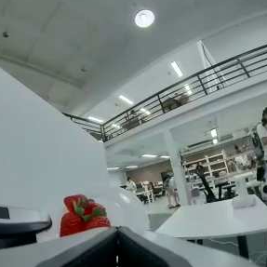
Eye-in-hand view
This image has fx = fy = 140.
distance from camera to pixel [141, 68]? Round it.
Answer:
540 centimeters
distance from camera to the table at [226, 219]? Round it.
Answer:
73 centimeters
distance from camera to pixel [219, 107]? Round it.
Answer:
367 centimeters
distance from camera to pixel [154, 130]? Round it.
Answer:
458 centimeters
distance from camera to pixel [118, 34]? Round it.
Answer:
504 centimeters
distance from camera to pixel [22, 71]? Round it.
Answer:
504 centimeters
